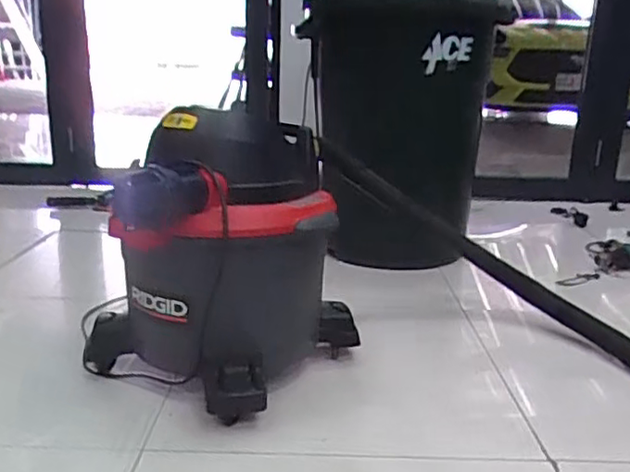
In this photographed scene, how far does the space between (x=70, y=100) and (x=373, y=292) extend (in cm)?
159.7

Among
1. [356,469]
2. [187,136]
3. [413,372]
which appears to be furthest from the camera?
[413,372]

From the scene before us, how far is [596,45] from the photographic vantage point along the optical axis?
2584 mm

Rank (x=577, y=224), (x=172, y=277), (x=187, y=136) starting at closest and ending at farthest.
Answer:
(x=172, y=277), (x=187, y=136), (x=577, y=224)

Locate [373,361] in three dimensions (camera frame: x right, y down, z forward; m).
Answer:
(0.117, 0.250, 1.280)

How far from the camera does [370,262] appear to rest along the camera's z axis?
5.738ft

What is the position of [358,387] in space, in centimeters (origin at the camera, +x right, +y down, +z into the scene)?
(8.1, 28.6, 121.7)

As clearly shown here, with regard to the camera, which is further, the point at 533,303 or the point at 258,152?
the point at 533,303

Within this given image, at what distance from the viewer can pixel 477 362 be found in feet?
4.473

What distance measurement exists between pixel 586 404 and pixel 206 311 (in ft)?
2.276

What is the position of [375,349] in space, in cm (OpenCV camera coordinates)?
(12.4, 23.1, 131.3)

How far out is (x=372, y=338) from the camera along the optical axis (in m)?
1.337

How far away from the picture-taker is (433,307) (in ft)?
5.128

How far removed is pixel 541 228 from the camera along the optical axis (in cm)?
228.1

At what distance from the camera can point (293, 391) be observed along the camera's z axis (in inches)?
44.36

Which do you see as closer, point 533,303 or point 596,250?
point 533,303

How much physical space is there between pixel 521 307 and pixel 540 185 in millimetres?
1305

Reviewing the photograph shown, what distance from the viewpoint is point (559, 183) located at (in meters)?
2.609

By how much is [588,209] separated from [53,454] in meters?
2.056

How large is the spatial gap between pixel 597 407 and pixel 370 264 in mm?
750

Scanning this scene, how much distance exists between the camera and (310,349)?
1.213 metres

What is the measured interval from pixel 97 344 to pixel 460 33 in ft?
3.503

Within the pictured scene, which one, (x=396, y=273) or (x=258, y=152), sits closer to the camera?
(x=258, y=152)
